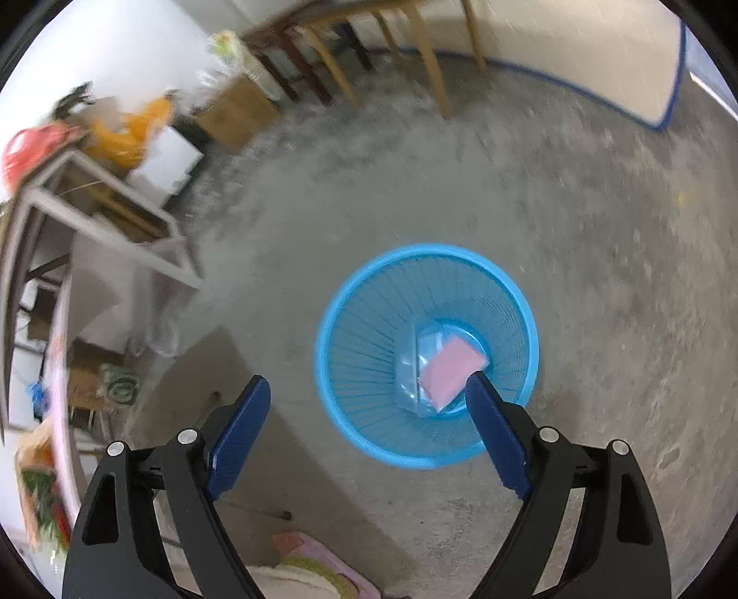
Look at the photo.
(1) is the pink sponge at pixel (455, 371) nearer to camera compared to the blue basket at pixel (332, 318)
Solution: no
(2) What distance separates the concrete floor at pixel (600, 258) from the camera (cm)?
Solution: around 40.0 cm
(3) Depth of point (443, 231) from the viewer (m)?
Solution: around 0.552 m
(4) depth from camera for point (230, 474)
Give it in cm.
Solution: around 6.7 cm
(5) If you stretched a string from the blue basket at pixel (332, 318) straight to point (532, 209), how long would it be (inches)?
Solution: around 18.1 in
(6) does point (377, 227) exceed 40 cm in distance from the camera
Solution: yes
